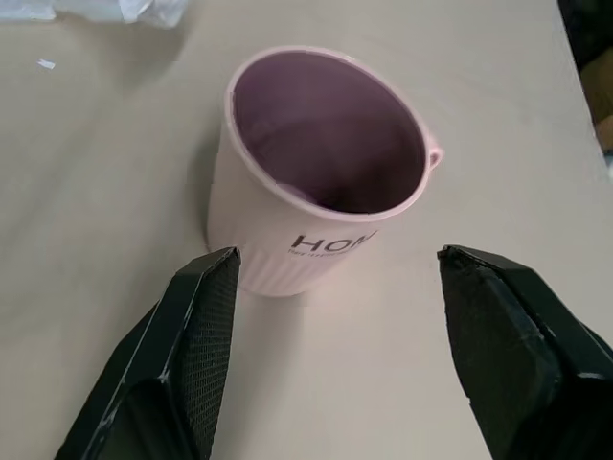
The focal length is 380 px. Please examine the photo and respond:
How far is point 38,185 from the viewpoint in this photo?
18.5 centimetres

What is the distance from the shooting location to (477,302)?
7.8 centimetres

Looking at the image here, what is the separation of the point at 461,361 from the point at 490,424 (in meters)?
0.02

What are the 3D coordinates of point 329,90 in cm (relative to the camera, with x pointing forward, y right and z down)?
(16.9, 1.3, -6.3)

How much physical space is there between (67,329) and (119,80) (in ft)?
0.49

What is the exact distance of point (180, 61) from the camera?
0.814ft

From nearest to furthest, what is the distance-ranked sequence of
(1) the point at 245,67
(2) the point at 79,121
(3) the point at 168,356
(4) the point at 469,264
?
(3) the point at 168,356 < (4) the point at 469,264 < (1) the point at 245,67 < (2) the point at 79,121

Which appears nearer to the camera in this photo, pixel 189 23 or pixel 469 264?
pixel 469 264

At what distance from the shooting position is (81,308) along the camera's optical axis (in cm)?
16.7

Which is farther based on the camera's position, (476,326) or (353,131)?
(353,131)

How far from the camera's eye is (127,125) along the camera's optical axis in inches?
8.54

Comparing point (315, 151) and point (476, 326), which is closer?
point (476, 326)

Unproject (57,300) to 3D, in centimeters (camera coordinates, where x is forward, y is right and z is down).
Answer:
(16.5, -10.6, 3.1)

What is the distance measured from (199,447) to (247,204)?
8.3cm

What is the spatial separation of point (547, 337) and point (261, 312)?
0.471ft

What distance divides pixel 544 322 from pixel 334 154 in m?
0.14

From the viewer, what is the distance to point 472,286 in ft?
0.26

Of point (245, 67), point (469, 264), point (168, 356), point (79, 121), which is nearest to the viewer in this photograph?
point (168, 356)

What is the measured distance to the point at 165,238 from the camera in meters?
0.19

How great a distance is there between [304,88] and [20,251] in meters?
0.15

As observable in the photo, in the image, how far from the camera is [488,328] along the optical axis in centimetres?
7.3

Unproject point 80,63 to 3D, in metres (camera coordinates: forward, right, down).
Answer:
(0.223, -0.131, -0.099)

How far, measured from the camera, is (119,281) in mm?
177
